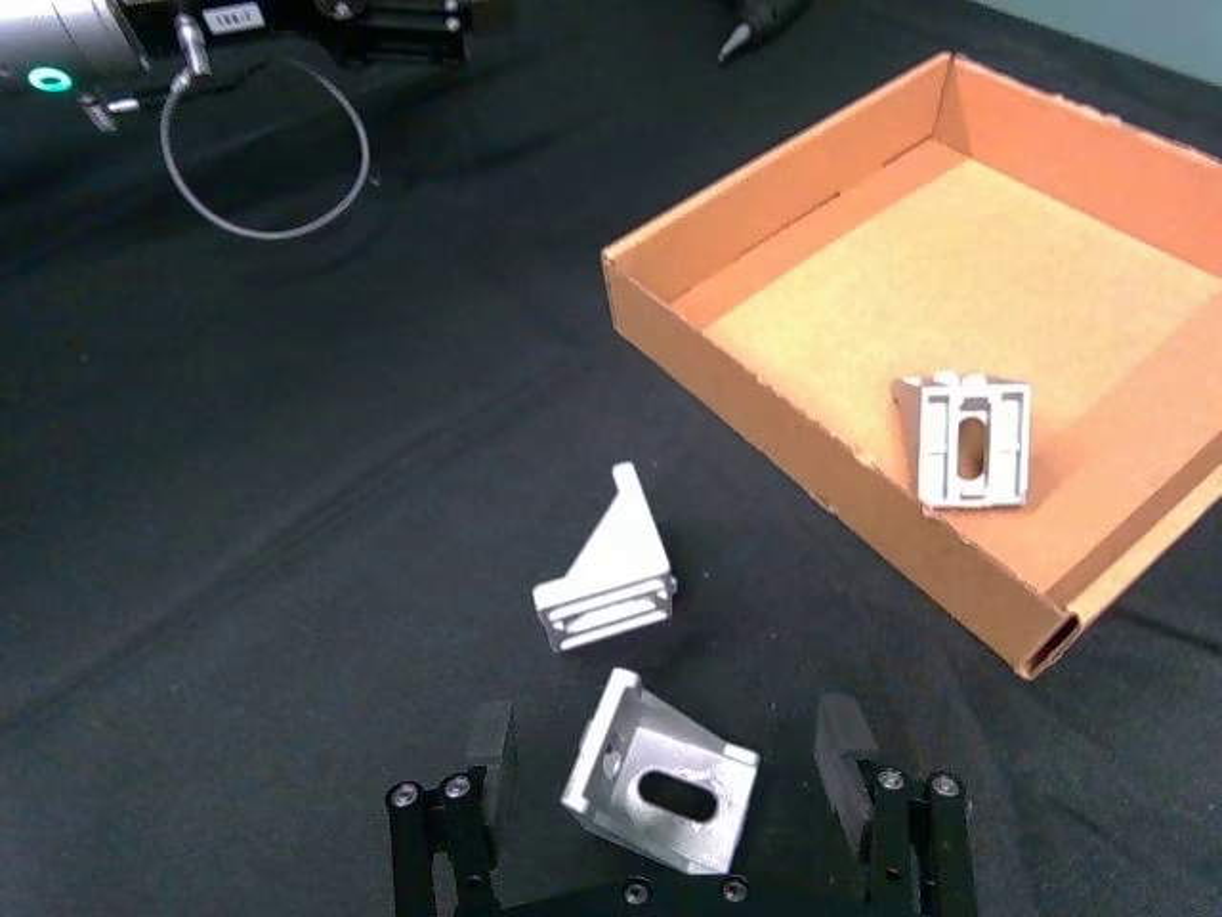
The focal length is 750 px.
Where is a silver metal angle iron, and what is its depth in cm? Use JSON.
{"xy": [659, 788], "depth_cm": 20.8}
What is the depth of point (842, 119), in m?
0.325
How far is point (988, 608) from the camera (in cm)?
21.3
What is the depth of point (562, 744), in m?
0.224
